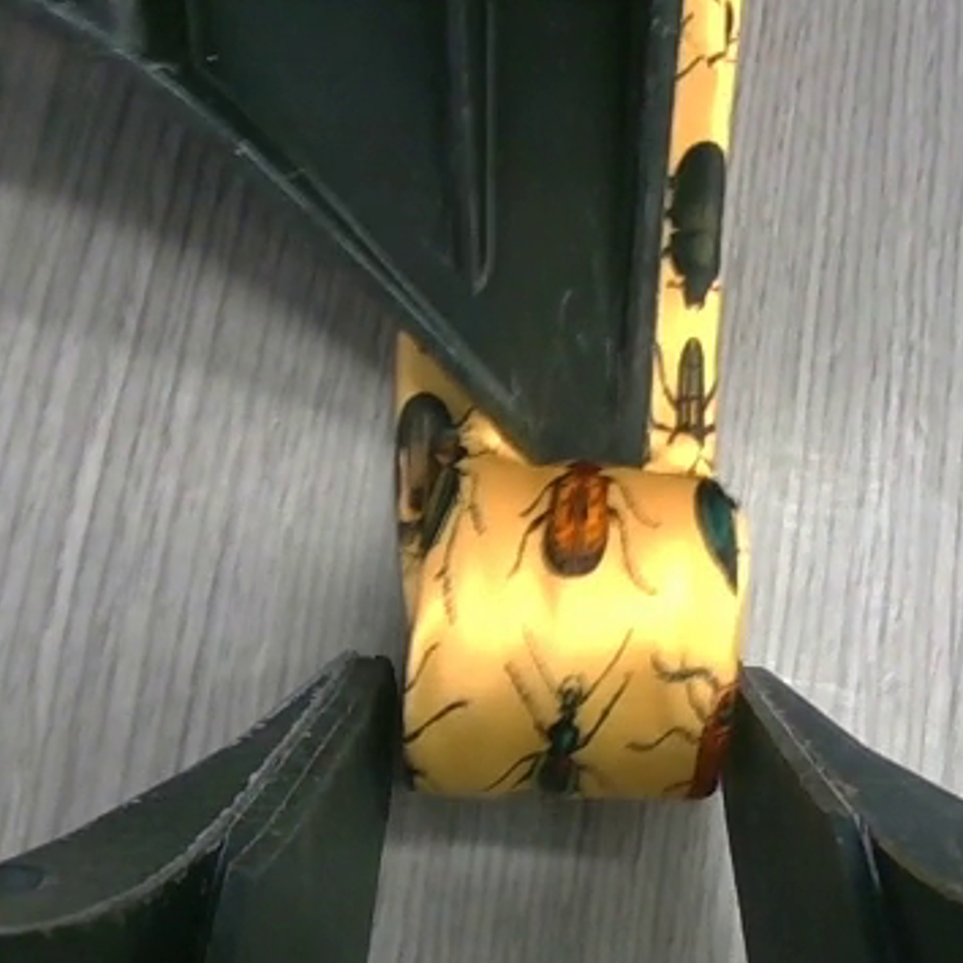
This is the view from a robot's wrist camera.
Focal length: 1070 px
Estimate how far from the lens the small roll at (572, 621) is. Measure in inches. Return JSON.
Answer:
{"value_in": 5}
